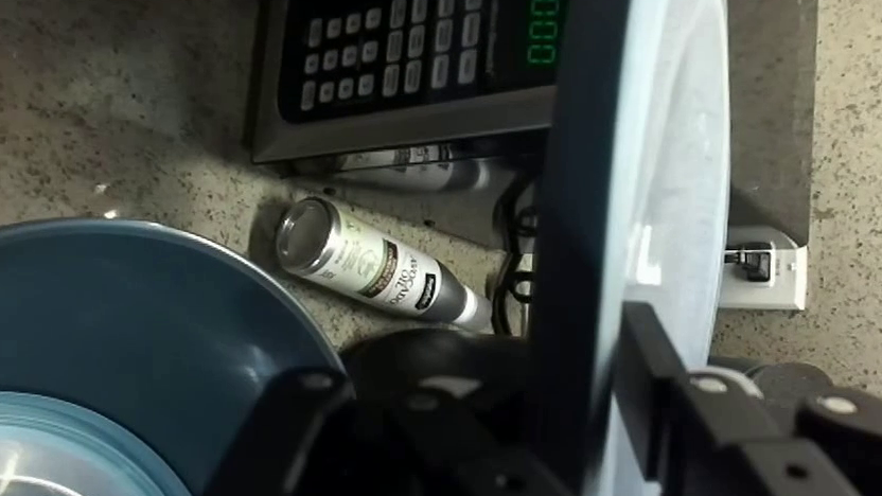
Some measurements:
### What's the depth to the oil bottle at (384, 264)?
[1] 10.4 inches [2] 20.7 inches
[2]

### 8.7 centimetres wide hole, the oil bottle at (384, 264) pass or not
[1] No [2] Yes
[2]

